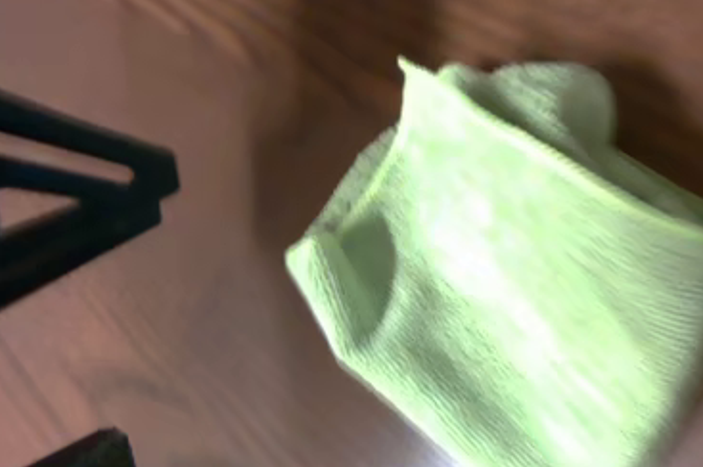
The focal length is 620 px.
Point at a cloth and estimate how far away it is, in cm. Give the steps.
Pixel: (521, 353)
Endpoints: (401, 412), (617, 149)
Apparent size = sqrt((617 - 401)^2 + (412 - 149)^2) = 340 px
True size ≈ 12.2 cm
Depth = focal length * true size / apparent size = 620 * 12.2 / 340 = 22.2 cm
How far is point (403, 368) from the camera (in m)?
0.229
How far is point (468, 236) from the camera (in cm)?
22.2
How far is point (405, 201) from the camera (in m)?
0.243
